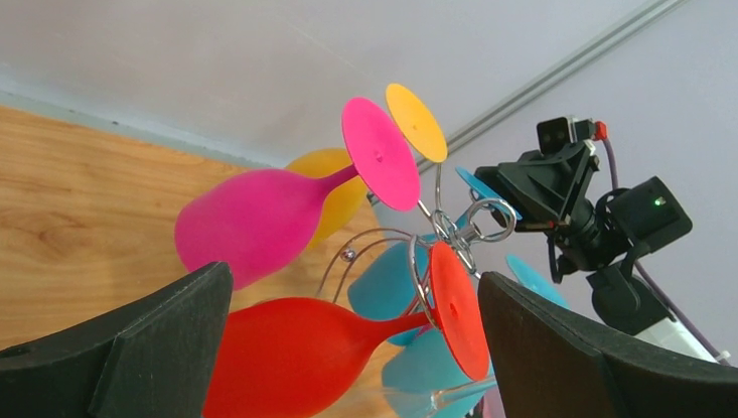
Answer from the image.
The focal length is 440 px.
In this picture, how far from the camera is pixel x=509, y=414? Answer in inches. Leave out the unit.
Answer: 4.6
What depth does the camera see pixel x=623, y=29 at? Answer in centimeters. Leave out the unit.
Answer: 81.5
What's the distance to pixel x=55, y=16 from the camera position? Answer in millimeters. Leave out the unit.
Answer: 416
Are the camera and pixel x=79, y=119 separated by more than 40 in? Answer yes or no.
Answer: No.
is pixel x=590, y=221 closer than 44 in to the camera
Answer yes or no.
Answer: Yes.
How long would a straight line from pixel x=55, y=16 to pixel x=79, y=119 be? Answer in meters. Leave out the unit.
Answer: 0.136
